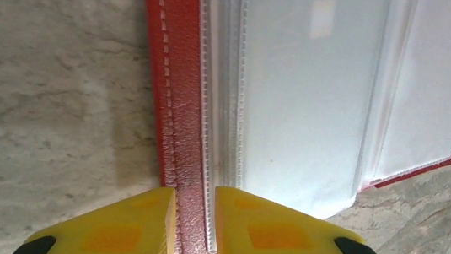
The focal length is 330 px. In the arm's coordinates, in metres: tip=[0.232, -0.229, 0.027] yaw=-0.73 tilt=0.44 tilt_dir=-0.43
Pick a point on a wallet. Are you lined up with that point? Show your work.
Wallet: at (303, 58)
Where the gripper would land: (182, 186)
Error right in the picture ≈ 0.036 m
Error up in the picture ≈ 0.038 m
Picture right, in the arm's axes = (cos(yaw), sin(yaw)) = (cos(-0.73), sin(-0.73)) = (0.745, -0.667)
Picture up, in the arm's axes = (-sin(yaw), cos(yaw)) = (0.667, 0.745)
Move = error right × picture right + error up × picture up = 0.036 × (0.745, -0.667) + 0.038 × (0.667, 0.745) = (0.052, 0.004) m
New position = tip + move = (0.232, -0.229) + (0.052, 0.004) = (0.284, -0.225) m
Length of the move = √(0.052² + 0.004²) = 0.052 m
Lined up (within 0.02 m)? 0.052 ≥ 0.02, so no
